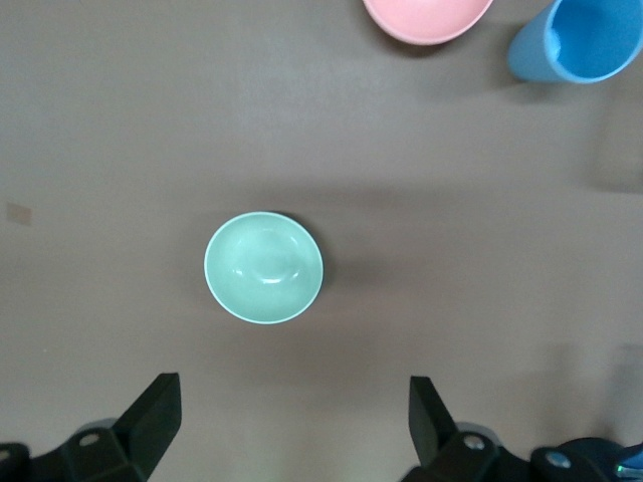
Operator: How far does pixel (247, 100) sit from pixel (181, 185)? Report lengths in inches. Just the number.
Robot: 5.1
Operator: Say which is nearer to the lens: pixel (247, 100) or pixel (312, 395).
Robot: pixel (247, 100)
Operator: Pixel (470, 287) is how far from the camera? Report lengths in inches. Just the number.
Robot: 19.7
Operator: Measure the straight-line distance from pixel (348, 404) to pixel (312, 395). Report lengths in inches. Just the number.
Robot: 2.1
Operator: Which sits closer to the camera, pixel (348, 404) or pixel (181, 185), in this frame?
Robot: pixel (181, 185)
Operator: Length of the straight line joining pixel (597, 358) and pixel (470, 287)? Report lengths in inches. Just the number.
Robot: 8.4
